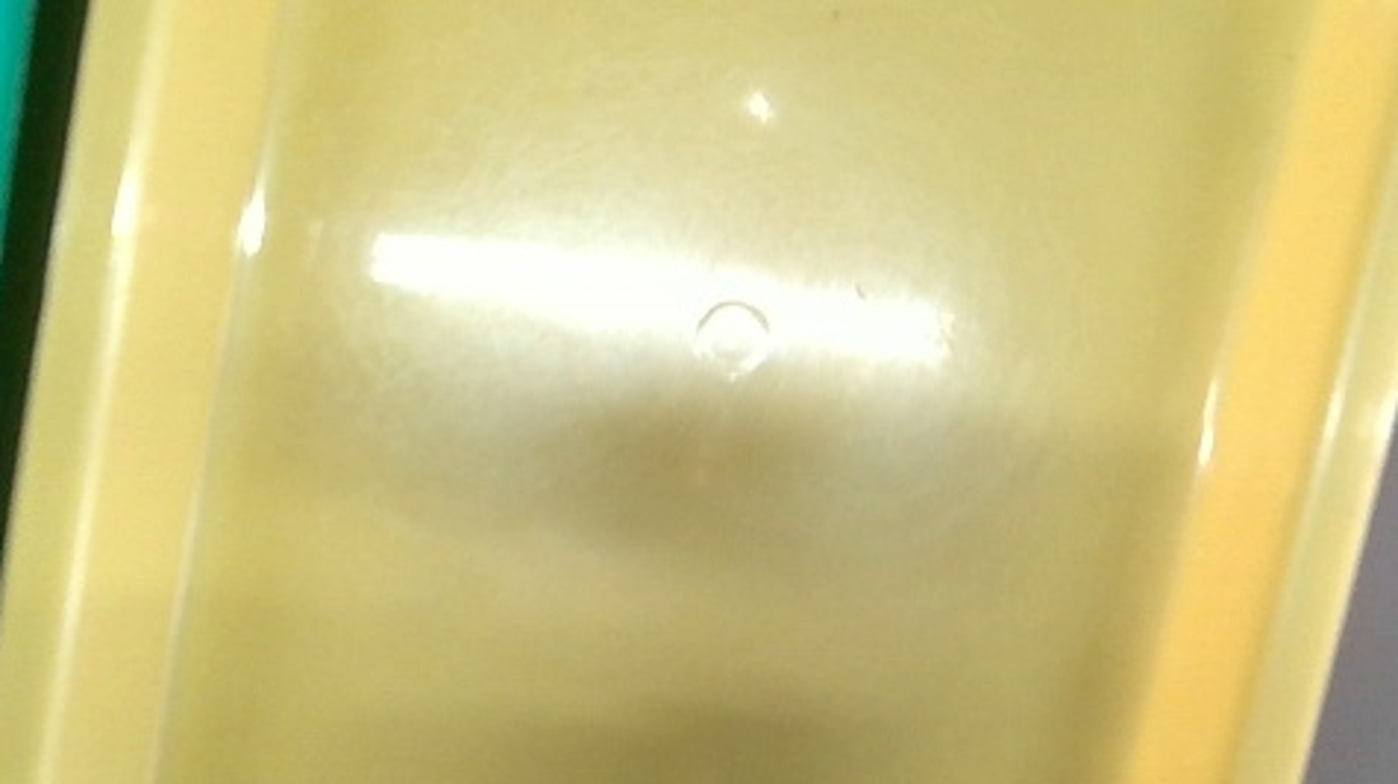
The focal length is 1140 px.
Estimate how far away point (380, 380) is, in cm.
24.7
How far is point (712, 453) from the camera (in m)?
0.251
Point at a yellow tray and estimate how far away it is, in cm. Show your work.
Pixel: (738, 280)
Edge pixels: (36, 409), (1393, 409)
Size in pixels = 1393 − 36 = 1357 px
Physical size ≈ 27.0 cm
Distance from the camera = focal length × physical size / size in pixels = 1140 × 27.0 / 1357 = 22.7 cm
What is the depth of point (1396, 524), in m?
0.258
